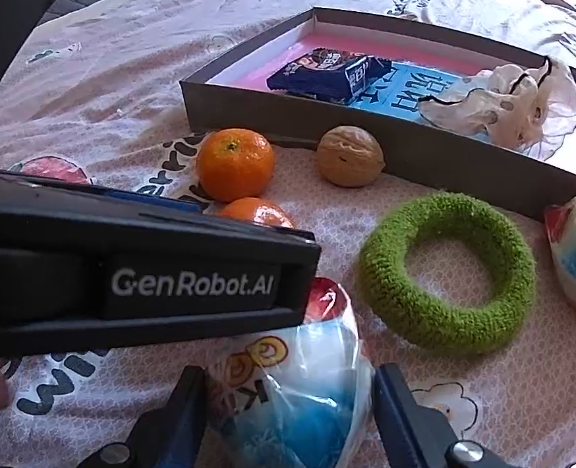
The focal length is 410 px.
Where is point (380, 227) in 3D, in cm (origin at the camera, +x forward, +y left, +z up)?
(15.7, -3.6, 0.3)

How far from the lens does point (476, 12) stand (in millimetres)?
481

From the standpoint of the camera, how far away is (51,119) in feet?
0.991

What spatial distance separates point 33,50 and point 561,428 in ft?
2.072

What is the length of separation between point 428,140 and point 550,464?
16.1 centimetres

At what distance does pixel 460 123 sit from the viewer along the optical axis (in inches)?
8.39

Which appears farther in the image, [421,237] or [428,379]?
[421,237]

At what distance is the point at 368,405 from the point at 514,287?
7.9 cm

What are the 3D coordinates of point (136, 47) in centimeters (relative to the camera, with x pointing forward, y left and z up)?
(40.1, 17.0, 21.4)

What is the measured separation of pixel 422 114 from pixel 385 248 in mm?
129

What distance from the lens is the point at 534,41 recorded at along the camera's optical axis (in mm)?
414

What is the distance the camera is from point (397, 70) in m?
0.321

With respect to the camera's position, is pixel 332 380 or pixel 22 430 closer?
pixel 332 380

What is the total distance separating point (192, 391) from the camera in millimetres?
96

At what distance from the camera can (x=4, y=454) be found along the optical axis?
0.366 feet

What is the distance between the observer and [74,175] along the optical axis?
8.86 inches

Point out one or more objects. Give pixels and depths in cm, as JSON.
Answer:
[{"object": "egg-shaped toy", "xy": [294, 404], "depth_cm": 8.7}]

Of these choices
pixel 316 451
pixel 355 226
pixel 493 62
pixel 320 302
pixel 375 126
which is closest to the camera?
pixel 316 451
